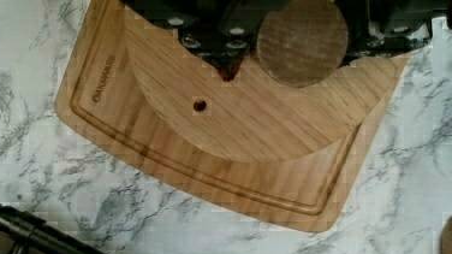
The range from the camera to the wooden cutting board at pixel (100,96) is 14.5 inches.
